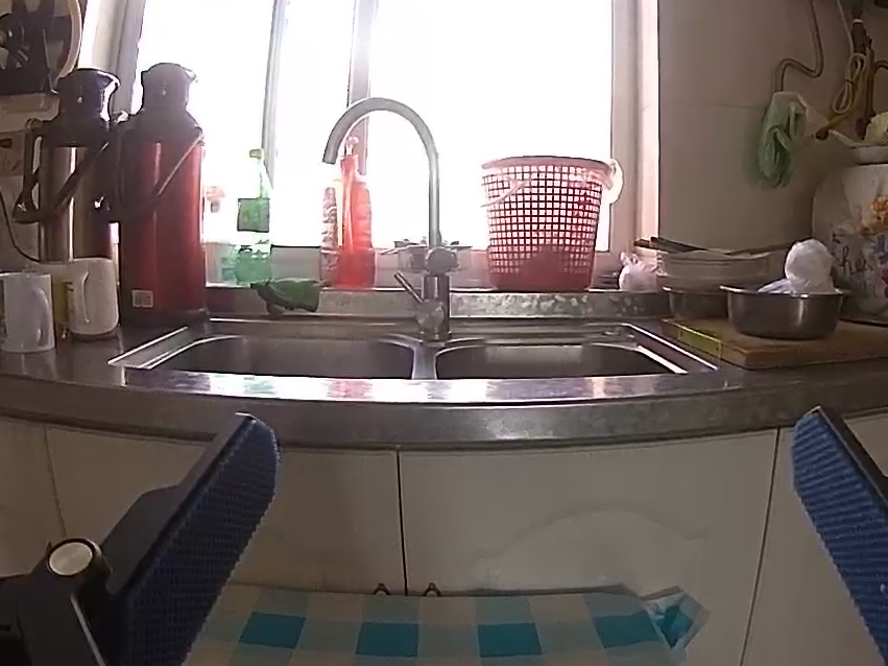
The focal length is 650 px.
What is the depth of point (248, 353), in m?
0.884
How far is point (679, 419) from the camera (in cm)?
61.0
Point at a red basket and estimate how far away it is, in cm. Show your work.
Pixel: (544, 204)
Opposite edges: (552, 157), (552, 290)
Size in pixels = 290 - 157 = 133 px
Physical size ≈ 23.1 cm
Depth = focal length * physical size / size in pixels = 650 * 23.1 / 133 = 112.9 cm
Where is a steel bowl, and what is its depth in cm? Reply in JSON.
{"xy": [758, 312], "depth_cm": 81.5}
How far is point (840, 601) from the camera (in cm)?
67.6
